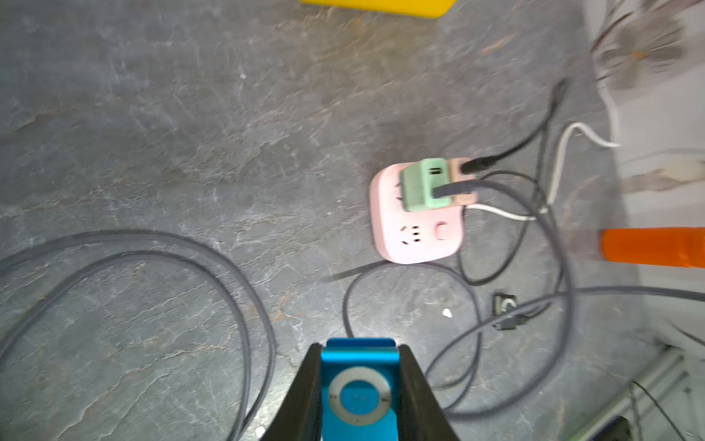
The z-distance from the camera to the point at (561, 323) is 37.2 centimetres.
As the crow flies, the point at (561, 323) to the point at (491, 338) is 14.1 centimetres.
Of the point at (606, 404) and the point at (528, 375), the one with the larger depth is the point at (606, 404).
